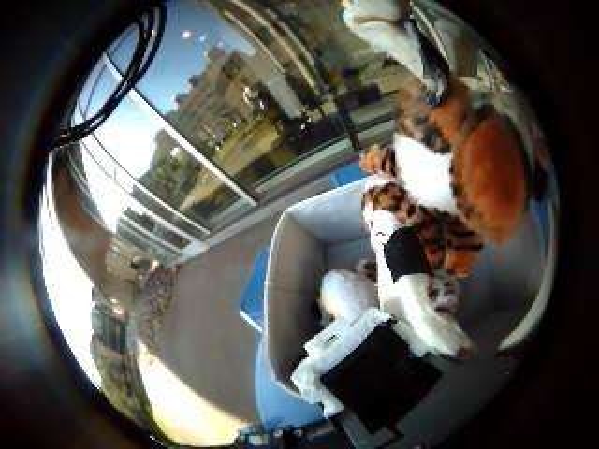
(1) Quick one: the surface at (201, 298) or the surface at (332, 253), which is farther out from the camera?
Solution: the surface at (201, 298)
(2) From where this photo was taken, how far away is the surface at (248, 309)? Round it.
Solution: 0.71 meters
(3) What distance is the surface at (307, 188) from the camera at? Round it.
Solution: 1.46 meters
